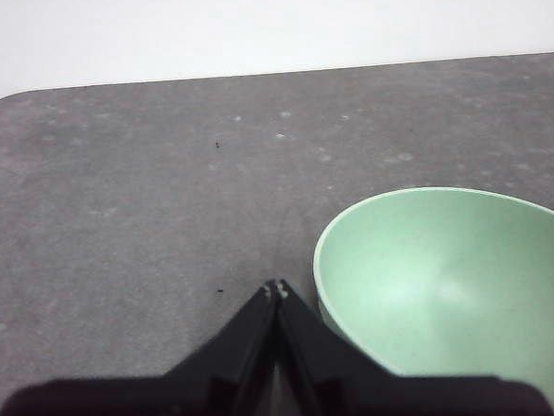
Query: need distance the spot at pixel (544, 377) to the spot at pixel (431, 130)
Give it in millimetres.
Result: around 377 millimetres
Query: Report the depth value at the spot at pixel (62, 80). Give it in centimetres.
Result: around 74 centimetres
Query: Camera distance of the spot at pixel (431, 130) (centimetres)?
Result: around 54 centimetres
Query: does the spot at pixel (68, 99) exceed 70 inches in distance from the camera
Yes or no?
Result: no
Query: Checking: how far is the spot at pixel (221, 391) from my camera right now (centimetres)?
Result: around 6 centimetres
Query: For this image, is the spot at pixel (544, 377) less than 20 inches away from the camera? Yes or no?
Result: yes
